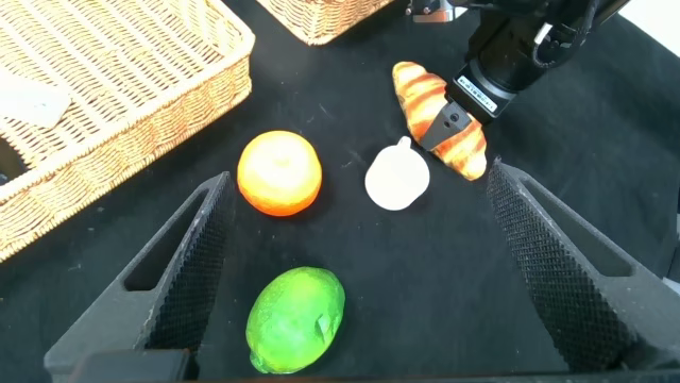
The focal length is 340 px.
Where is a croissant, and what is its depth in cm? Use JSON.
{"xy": [419, 85], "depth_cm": 37.8}
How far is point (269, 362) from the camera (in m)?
0.228
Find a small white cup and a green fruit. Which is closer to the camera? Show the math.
Small white cup: pixel (397, 176), depth ≈ 32.0 cm
Green fruit: pixel (295, 313), depth ≈ 23.2 cm
Compare the depths: 23.2 < 32.0
Answer: green fruit
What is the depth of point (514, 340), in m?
0.315
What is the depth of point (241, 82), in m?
0.341
